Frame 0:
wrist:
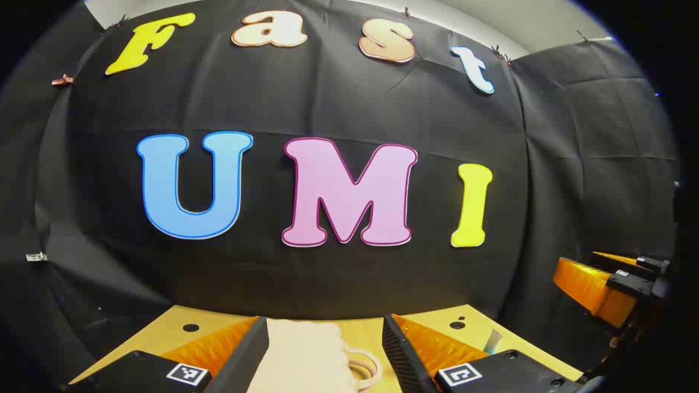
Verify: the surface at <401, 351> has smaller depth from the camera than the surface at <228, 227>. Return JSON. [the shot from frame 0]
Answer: {"estimate": true}
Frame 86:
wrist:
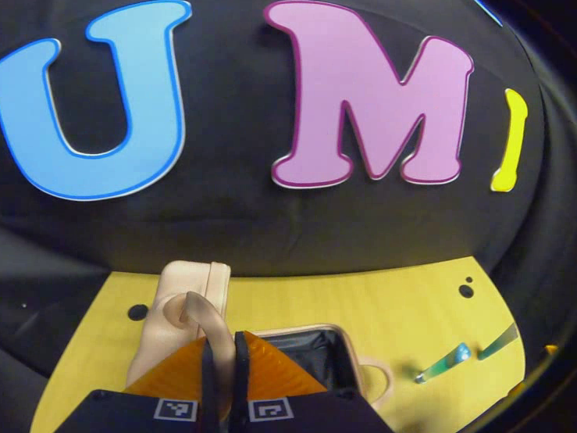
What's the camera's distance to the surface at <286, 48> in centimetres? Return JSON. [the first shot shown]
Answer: {"estimate_cm": 58.2}
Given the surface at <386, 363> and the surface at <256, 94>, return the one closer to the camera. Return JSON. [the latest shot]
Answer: {"estimate": "surface at <256, 94>"}
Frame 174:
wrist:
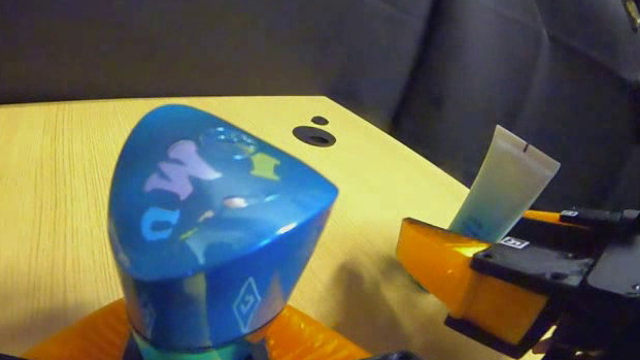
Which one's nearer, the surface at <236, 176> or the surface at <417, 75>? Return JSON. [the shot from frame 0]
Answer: {"estimate": "surface at <236, 176>"}
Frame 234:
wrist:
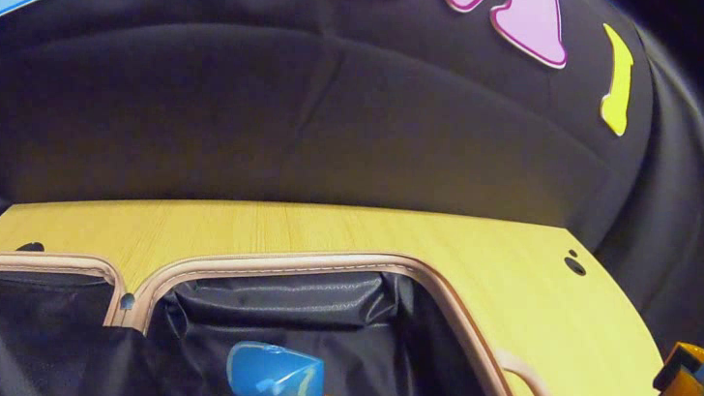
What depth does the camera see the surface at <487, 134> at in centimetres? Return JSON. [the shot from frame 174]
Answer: {"estimate_cm": 62.7}
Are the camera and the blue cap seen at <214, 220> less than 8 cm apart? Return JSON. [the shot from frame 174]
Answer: {"estimate": true}
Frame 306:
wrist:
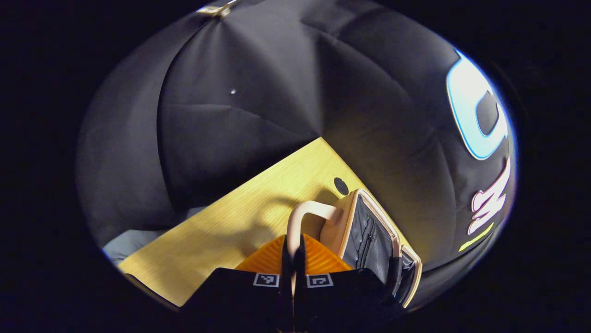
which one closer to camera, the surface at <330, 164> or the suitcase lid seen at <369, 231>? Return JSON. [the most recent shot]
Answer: {"estimate": "suitcase lid seen at <369, 231>"}
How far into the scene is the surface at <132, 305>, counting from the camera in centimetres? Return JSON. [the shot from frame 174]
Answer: {"estimate_cm": 6.6}
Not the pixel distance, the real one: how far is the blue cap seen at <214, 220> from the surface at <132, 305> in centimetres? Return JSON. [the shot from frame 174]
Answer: {"estimate_cm": 3.6}
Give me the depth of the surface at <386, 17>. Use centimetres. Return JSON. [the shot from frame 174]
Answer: {"estimate_cm": 49.8}
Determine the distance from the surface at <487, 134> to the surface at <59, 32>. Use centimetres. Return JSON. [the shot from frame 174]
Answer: {"estimate_cm": 73.9}
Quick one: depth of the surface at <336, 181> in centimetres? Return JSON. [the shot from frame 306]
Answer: {"estimate_cm": 38.3}
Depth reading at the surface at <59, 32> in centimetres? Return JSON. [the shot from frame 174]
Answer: {"estimate_cm": 23.0}
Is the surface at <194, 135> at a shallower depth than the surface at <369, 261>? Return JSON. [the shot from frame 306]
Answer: {"estimate": false}
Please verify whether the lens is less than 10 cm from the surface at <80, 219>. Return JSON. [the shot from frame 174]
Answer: {"estimate": false}
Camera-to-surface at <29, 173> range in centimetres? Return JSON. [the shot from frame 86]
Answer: {"estimate_cm": 23.1}
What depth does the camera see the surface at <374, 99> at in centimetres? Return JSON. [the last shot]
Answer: {"estimate_cm": 28.0}
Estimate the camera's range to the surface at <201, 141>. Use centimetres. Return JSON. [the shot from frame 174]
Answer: {"estimate_cm": 7.0}
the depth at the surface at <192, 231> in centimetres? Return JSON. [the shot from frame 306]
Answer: {"estimate_cm": 12.7}
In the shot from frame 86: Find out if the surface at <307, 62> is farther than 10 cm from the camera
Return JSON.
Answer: {"estimate": true}
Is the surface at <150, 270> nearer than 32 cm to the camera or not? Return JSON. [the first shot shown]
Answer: {"estimate": false}
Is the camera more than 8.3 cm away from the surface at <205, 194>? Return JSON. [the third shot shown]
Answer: {"estimate": false}
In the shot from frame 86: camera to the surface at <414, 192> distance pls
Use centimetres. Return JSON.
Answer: {"estimate_cm": 41.9}
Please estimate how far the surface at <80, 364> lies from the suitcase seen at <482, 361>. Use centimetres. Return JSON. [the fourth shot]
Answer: {"estimate_cm": 25.6}
